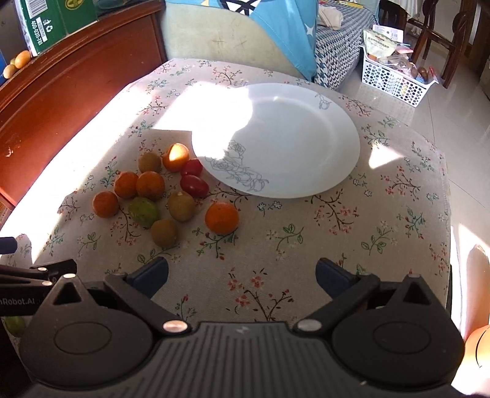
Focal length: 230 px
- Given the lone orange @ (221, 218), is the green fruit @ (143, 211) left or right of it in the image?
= left
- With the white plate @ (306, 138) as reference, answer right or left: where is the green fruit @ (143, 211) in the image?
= left
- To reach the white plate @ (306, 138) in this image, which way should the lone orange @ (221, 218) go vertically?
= up
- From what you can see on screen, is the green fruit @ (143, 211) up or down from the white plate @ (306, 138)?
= down
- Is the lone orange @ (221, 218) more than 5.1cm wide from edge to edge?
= no
